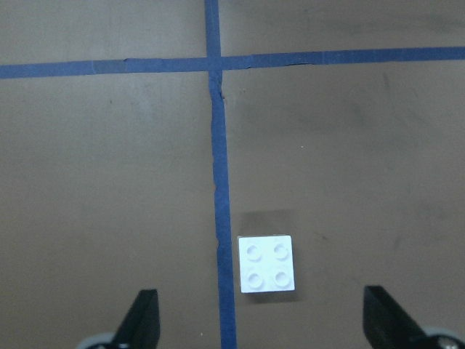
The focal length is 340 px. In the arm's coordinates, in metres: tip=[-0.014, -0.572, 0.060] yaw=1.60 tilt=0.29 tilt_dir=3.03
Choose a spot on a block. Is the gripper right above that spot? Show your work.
Block: pixel (265, 256)
Spot straight below the gripper: (251, 284)
Error right in the picture ≈ 0.008 m
Error up in the picture ≈ 0.016 m
Picture right, in the arm's axes = (cos(yaw), sin(yaw)) = (cos(1.60), sin(1.60)) = (-0.029, 1.000)
Picture up, in the arm's axes = (-sin(yaw), cos(yaw)) = (-1.000, -0.029)
Move = error right × picture right + error up × picture up = 0.008 × (-0.029, 1.000) + 0.016 × (-1.000, -0.029) = (-0.016, 0.008) m
New position = tip + move = (-0.014, -0.572) + (-0.016, 0.008) = (-0.030, -0.564) m
Length of the move = √((-0.016)² + 0.008²) = 0.018 m
Lined up (within 0.02 m)? 0.018 < 0.02, so yes
